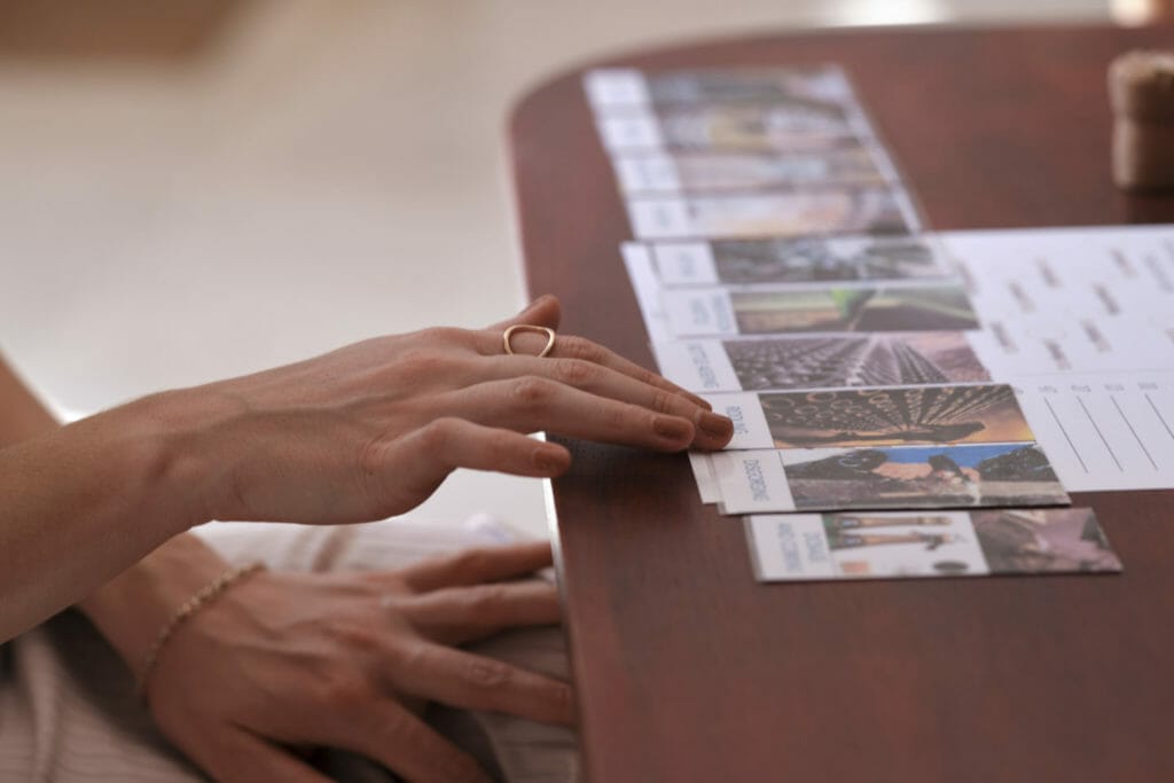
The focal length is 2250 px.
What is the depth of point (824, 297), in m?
0.753
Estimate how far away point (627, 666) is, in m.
0.587
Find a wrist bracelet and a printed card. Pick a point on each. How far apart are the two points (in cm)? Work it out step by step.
Wrist bracelet: at (190, 610), depth ~ 74.6 cm
Printed card: at (929, 543), depth ~ 62.3 cm
Difference in the image plane ~ 22.8 cm
Depth difference = 74.6 - 62.3 = 12.3 cm
Straight-line distance = sqrt(difference in the image plane**2 + depth difference**2) = sqrt(22.8**2 + 12.3**2) = 25.9 cm
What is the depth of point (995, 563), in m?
0.616
